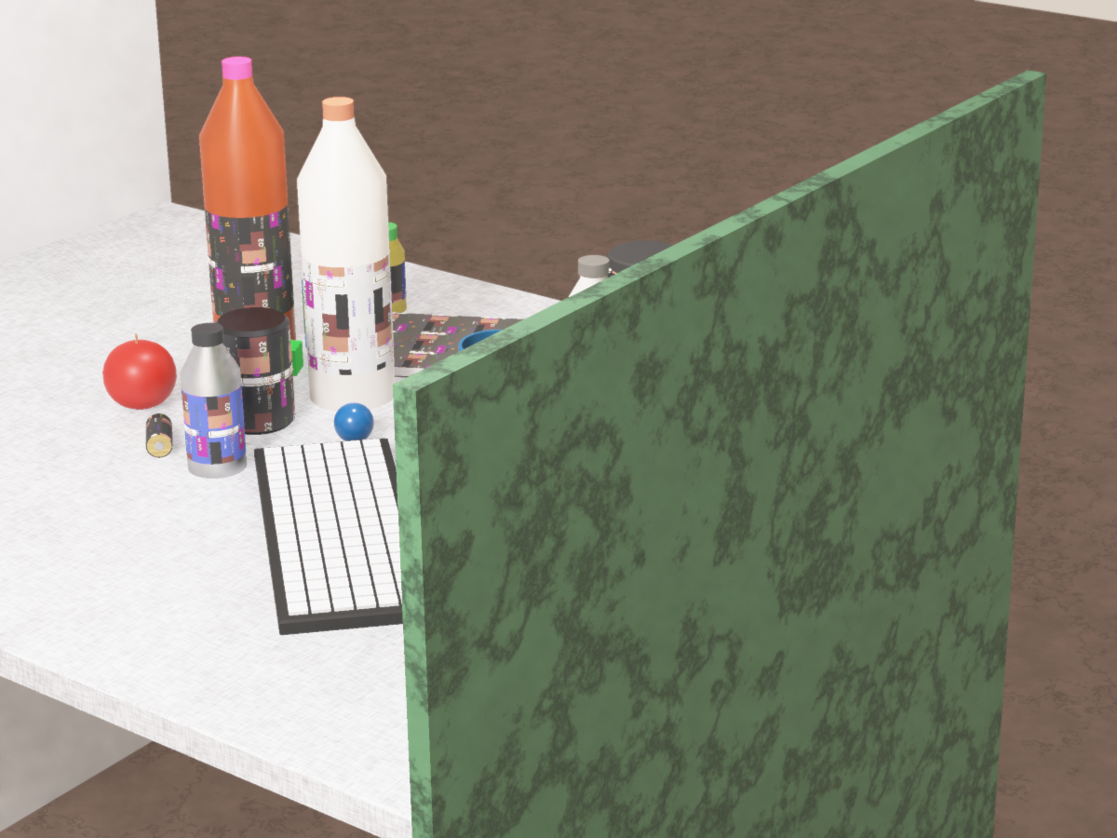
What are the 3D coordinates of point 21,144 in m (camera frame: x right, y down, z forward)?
(-0.633, -0.323, 2.863)

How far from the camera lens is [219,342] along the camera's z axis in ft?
7.467

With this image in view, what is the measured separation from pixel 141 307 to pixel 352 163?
1.540ft

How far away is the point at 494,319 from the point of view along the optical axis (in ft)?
8.691

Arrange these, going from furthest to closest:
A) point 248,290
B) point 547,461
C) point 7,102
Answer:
point 7,102
point 248,290
point 547,461

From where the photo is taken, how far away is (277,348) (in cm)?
237.6

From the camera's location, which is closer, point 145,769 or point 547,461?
point 547,461

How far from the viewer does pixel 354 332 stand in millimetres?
2421

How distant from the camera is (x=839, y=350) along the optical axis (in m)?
2.081

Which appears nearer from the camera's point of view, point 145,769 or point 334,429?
point 334,429

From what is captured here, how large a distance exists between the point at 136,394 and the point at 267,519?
305 millimetres

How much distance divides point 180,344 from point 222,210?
0.573ft

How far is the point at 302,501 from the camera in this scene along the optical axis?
2.224 metres

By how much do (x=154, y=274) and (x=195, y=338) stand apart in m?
0.581

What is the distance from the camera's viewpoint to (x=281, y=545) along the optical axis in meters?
2.142

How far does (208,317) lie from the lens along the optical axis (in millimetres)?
2699

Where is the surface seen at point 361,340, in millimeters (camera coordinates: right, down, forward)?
(-197, -79, 2426)

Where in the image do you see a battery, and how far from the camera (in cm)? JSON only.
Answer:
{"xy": [158, 435], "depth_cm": 234.7}

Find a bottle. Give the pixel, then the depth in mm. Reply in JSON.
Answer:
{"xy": [212, 406], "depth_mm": 2282}
